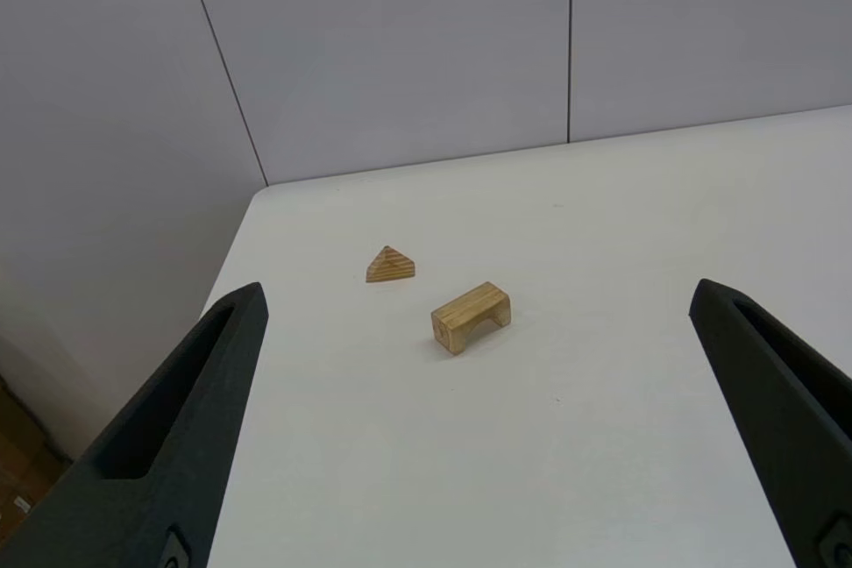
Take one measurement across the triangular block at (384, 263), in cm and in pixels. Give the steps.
True size ≈ 4.2 cm
Opposite edges: (369, 265), (412, 261)
Size in pixels = √((412 − 369)² + (265 − 261)²) = 43 px
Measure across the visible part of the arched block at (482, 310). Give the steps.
True size ≈ 6.9 cm
Opposite edges: (435, 339), (508, 295)
Size in pixels = √((508 − 435)² + (339 − 295)²) = 85 px
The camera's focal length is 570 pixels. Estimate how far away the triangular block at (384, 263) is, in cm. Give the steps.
Distance from the camera = focal length × true size / size in pixels = 570 × 4.2 / 43 = 55.7 cm
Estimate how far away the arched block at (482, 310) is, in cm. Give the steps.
Distance from the camera = focal length × true size / size in pixels = 570 × 6.9 / 85 = 46.3 cm
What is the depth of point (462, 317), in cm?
44.6
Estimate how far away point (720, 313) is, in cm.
10.9
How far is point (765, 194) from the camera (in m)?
0.584
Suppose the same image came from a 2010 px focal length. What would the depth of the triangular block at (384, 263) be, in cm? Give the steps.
Distance from the camera = focal length × true size / size in pixels = 2010 × 4.2 / 43 = 196.3 cm
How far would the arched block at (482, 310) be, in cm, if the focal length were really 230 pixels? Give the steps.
Distance from the camera = focal length × true size / size in pixels = 230 × 6.9 / 85 = 18.7 cm
